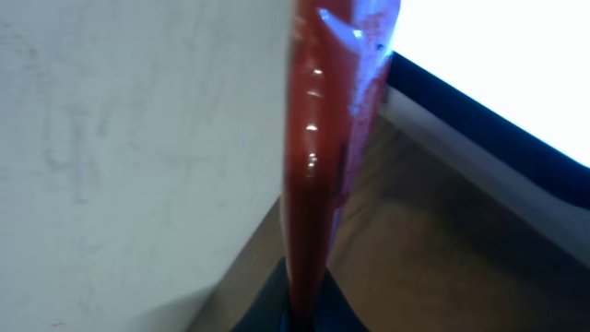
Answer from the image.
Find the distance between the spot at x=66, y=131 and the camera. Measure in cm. 14.2
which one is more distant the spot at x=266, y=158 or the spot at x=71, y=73 spot at x=266, y=158
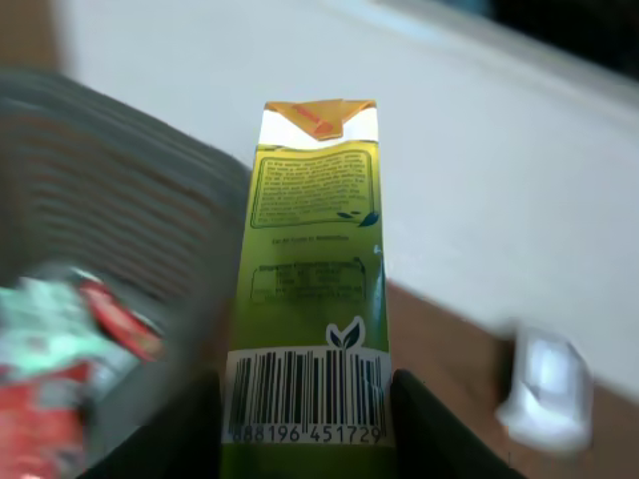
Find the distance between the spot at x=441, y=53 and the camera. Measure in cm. 44.9
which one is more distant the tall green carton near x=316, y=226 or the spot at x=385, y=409 tall green carton near x=316, y=226
